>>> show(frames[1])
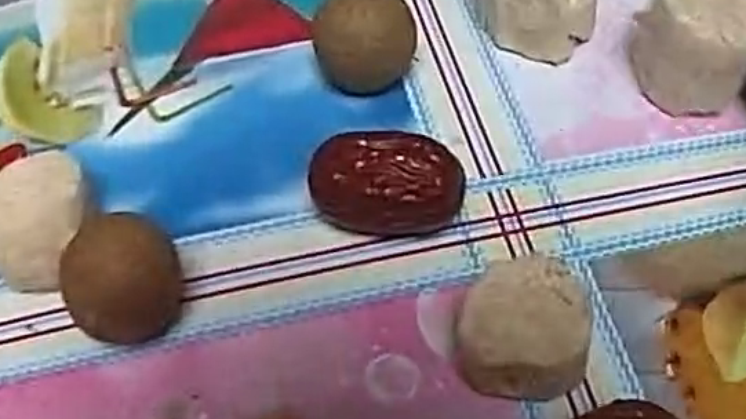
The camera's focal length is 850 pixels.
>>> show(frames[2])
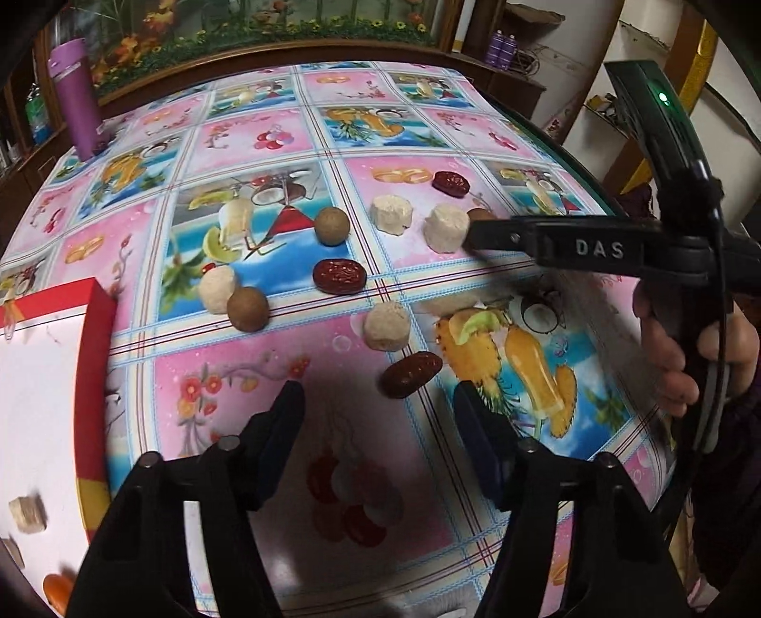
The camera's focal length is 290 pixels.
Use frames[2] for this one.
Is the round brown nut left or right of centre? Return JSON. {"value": "left"}
